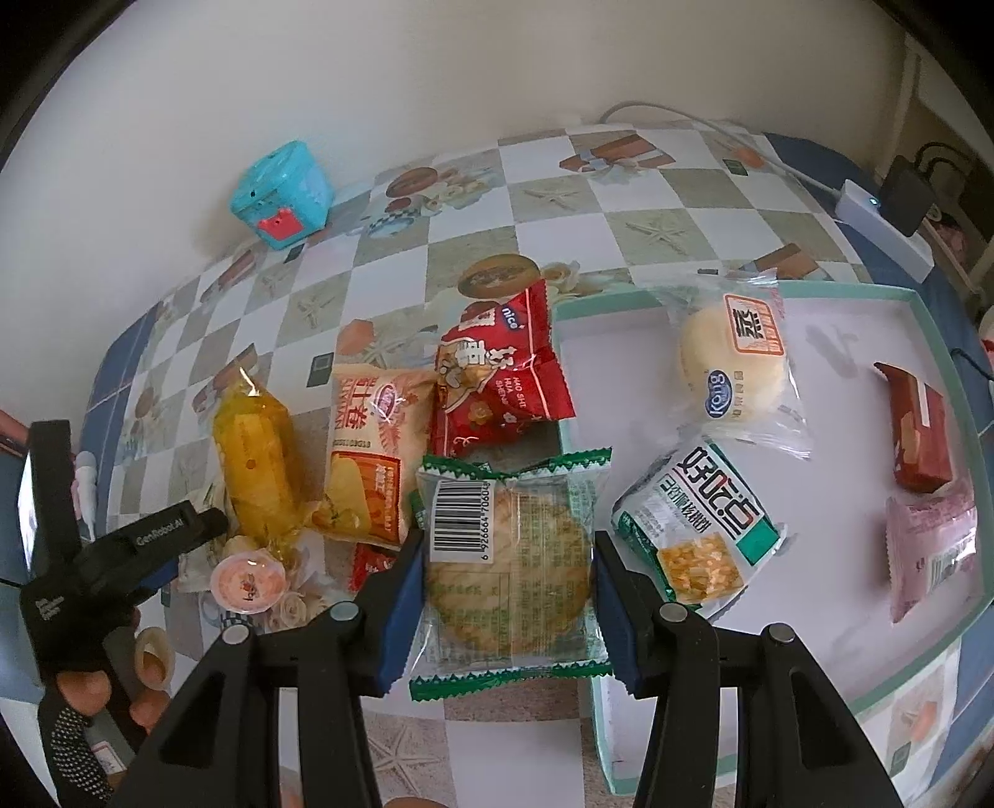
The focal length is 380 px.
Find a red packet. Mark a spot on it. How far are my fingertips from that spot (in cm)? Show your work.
Where the fingertips would meet: pixel (506, 544), depth ~ 12.9 cm
Red packet: pixel (498, 368), depth ~ 15.4 cm
Forward = object depth - fingertip depth = 15.4 - 12.9 = 2.5 cm
Right of the fingertips ~ -0.3 cm
Down from the fingertips ~ -6.5 cm
Straight-line distance = sqrt(forward**2 + right**2 + down**2) = sqrt(2.5**2 + (-0.3)**2 + (-6.5)**2) = 7.0 cm
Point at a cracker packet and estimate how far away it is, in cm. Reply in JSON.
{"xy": [509, 610], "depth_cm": 10.0}
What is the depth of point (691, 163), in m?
0.24
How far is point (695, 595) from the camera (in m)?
0.13
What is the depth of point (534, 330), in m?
0.16
